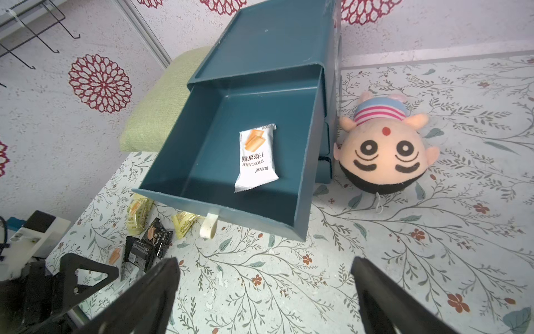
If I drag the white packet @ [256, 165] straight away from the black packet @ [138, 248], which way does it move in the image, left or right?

Right.

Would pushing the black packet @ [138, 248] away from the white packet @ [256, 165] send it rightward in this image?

No.

